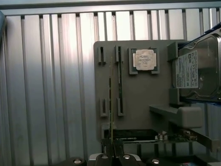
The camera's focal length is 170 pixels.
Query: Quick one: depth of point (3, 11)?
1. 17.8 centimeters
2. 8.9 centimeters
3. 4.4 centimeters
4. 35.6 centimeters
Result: 4. 35.6 centimeters
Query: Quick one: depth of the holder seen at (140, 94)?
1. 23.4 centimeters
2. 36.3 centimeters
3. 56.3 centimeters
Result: 2. 36.3 centimeters
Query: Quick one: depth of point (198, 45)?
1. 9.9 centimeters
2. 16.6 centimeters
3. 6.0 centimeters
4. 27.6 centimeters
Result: 4. 27.6 centimeters
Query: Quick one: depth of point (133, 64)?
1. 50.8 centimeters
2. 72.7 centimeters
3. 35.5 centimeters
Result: 3. 35.5 centimeters
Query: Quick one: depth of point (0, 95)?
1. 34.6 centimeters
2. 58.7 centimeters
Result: 1. 34.6 centimeters
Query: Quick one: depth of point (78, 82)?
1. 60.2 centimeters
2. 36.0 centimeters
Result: 2. 36.0 centimeters
